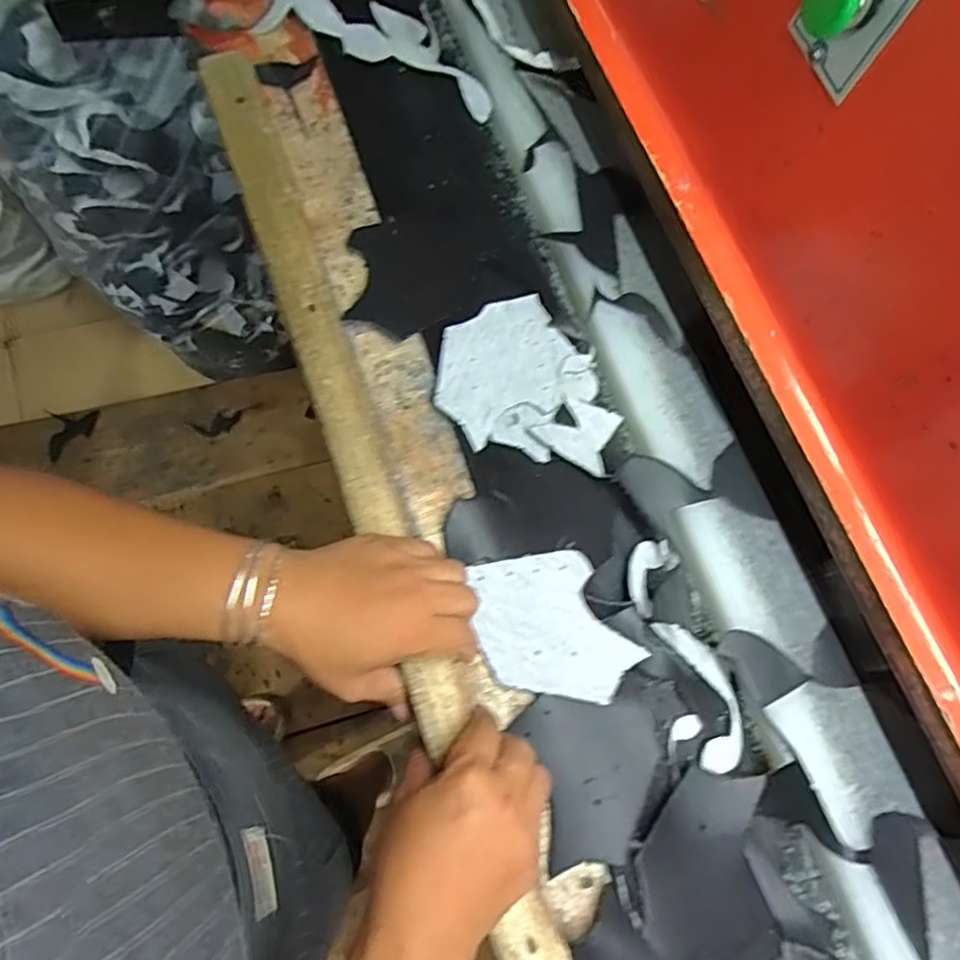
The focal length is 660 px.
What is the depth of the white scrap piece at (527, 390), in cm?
53.7
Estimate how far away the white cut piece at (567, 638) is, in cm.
46.5
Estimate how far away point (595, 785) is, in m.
0.43
